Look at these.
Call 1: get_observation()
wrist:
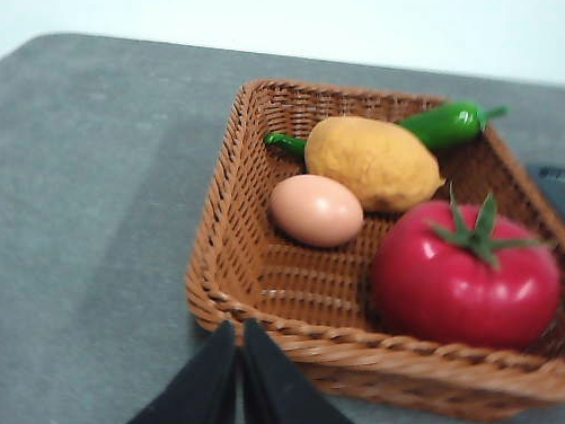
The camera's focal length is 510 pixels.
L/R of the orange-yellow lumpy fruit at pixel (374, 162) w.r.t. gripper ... Right
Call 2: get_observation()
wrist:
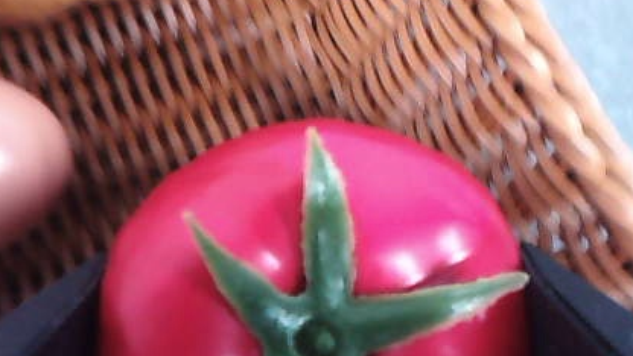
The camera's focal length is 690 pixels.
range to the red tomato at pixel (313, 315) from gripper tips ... 0.018 meters
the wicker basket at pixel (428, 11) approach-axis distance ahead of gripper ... 0.055 meters
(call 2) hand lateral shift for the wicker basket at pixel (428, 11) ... Right by 0.025 meters
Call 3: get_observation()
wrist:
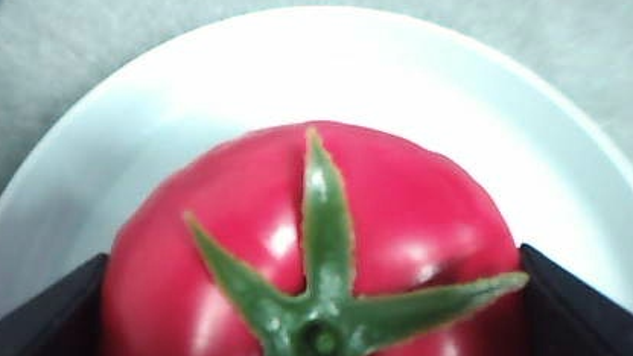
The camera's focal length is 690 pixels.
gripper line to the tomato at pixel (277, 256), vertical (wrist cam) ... Up by 0.010 meters
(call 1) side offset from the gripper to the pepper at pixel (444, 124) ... Right by 0.150 meters
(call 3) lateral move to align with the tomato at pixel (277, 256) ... Left by 0.007 meters
